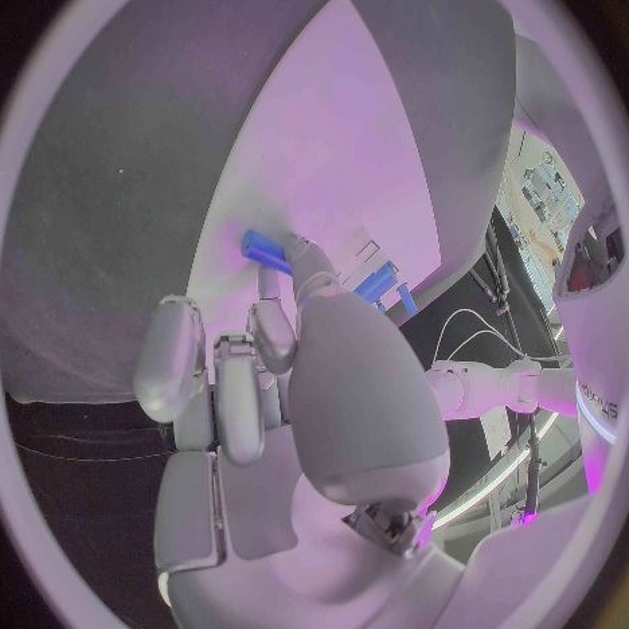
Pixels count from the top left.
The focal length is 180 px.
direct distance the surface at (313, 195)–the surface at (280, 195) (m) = 0.022
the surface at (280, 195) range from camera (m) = 0.093
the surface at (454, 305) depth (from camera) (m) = 0.622
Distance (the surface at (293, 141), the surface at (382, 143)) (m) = 0.056
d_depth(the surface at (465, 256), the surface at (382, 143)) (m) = 0.290
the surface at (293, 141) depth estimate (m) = 0.073
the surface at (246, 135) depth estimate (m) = 0.062
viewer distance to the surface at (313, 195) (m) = 0.103
